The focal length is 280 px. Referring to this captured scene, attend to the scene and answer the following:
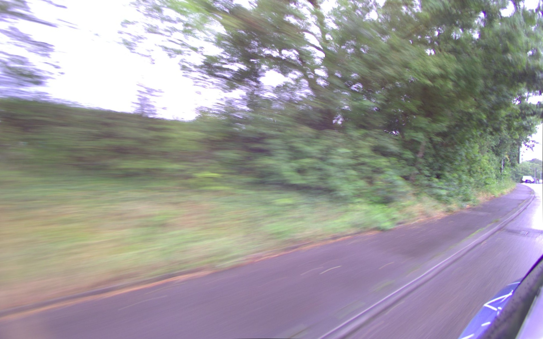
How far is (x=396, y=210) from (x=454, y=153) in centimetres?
737

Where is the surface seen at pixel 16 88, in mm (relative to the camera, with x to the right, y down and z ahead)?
(-3541, -1059, 3956)

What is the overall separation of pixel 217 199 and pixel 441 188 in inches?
334

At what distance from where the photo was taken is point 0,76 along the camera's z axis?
4075 millimetres

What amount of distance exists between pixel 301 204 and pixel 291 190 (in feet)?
1.69

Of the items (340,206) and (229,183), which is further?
(340,206)

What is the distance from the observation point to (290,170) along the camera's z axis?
22.5 feet

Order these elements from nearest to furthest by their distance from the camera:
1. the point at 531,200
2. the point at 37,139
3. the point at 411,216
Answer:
the point at 37,139 < the point at 411,216 < the point at 531,200

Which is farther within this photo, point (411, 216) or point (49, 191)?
point (411, 216)

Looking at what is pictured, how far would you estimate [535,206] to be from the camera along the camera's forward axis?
12.2 metres

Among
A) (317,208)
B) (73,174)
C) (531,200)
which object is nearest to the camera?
(73,174)

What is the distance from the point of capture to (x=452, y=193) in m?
10.5

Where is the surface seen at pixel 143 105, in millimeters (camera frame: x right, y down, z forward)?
(-1982, -940, 4479)

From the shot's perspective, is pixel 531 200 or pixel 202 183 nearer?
pixel 202 183

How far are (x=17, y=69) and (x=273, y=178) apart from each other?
4324 mm

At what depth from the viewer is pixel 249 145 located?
595cm

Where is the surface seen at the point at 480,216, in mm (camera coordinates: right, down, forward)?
(6313, 1443, 8329)

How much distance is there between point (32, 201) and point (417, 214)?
7.90m

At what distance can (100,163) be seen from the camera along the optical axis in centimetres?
439

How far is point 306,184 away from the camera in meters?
6.24

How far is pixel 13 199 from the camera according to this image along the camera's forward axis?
3.48 meters

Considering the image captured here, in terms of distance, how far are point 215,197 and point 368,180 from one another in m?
5.49

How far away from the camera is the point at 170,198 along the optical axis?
4588mm
